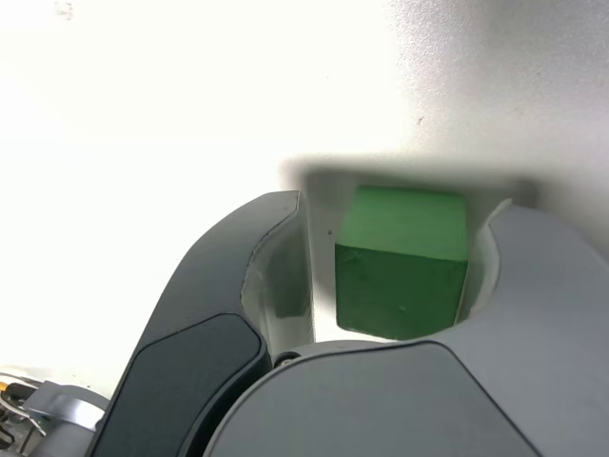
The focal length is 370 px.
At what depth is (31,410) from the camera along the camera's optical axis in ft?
1.197

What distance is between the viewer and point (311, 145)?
0.467ft

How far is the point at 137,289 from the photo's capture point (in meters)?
0.239

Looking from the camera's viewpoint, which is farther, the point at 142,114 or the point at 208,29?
the point at 142,114

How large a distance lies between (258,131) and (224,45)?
3.3 cm

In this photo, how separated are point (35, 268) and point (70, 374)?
154 mm

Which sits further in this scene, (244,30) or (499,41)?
(244,30)

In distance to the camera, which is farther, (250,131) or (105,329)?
(105,329)

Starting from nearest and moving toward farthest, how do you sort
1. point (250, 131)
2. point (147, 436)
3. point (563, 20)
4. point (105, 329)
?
point (147, 436)
point (563, 20)
point (250, 131)
point (105, 329)

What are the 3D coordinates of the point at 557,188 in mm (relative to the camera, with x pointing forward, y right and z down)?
(124, 86, -13)

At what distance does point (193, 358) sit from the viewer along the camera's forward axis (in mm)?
67

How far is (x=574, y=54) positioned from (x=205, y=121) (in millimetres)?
125

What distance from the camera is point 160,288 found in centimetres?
22.9

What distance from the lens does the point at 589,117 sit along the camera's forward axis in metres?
0.109

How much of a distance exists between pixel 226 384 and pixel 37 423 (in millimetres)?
441

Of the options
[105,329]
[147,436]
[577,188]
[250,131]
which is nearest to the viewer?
[147,436]

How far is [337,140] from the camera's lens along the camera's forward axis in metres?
0.138

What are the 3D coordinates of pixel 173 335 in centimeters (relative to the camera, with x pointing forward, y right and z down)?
(7.2, -2.5, 2.1)

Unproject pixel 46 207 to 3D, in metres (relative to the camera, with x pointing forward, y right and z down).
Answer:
(0.218, -0.151, -0.013)

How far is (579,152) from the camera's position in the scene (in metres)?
0.115

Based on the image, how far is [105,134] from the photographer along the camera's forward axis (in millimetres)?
172

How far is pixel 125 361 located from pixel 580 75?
339 millimetres

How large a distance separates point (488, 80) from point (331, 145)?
0.181 feet
